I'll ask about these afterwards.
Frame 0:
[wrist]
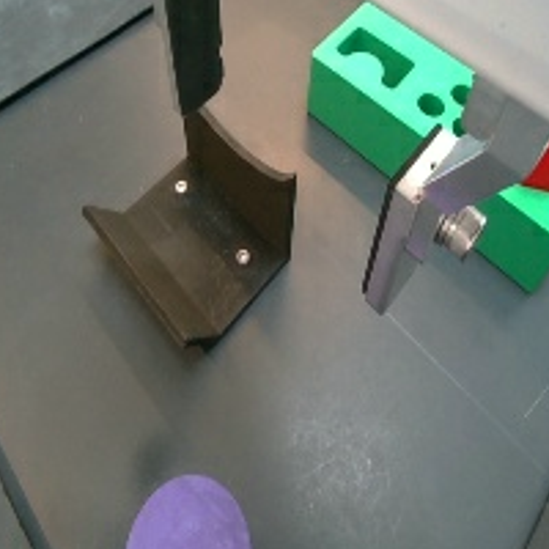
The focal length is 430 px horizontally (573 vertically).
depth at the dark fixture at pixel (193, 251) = 337 mm
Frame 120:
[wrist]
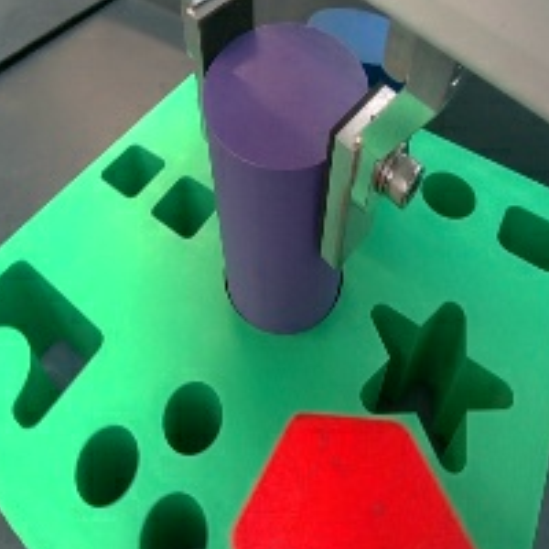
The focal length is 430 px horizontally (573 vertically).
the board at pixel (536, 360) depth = 169 mm
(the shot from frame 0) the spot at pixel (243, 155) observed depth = 311 mm
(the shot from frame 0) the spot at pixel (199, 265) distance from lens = 332 mm
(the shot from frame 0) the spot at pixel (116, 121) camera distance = 403 mm
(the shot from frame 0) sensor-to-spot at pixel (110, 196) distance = 366 mm
